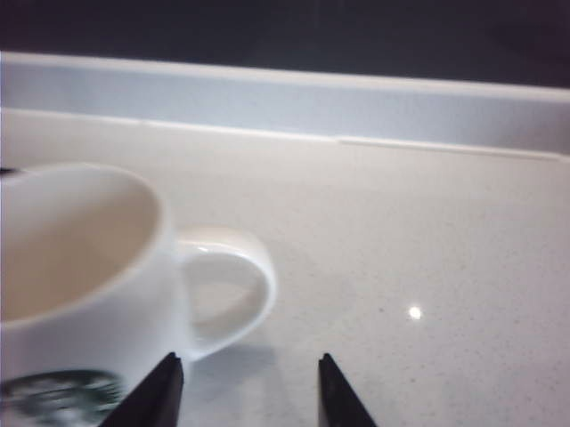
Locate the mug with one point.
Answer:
(81, 285)

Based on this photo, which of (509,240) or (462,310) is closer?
(462,310)

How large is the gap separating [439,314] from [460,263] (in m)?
0.046

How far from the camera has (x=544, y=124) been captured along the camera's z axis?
13.46 inches

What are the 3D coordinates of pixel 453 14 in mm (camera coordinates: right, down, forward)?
(127, -153, 315)

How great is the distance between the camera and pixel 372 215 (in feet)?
0.956

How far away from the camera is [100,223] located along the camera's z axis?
178 mm

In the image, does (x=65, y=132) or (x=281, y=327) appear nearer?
(x=281, y=327)

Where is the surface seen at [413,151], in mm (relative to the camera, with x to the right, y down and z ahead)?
(110, -54, 362)

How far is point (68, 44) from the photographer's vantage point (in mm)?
384

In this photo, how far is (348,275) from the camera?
247 mm

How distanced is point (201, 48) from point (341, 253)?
0.760 ft

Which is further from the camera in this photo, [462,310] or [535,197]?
[535,197]

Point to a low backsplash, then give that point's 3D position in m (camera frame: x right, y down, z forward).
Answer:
[285, 99], at (-0.004, -0.102, 0.364)

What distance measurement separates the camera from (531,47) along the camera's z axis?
32.1 cm

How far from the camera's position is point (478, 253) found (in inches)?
10.27

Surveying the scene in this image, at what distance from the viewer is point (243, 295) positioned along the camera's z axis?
233 millimetres

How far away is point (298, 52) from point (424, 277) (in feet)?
0.725

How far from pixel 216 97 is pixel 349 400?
0.333m
